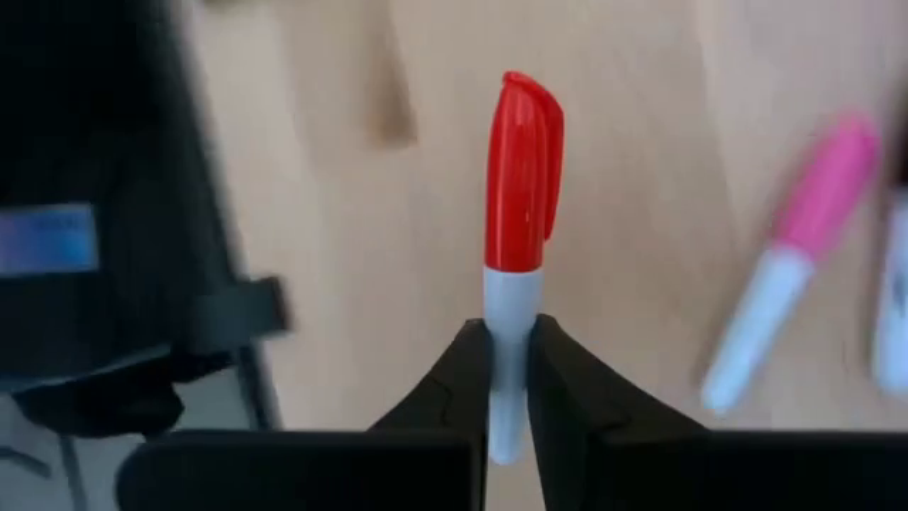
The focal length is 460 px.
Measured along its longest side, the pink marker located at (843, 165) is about 8.8 cm.
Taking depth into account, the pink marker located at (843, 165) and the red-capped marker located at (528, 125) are 9.3 cm apart.
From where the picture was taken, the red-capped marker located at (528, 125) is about 8.2 cm away.
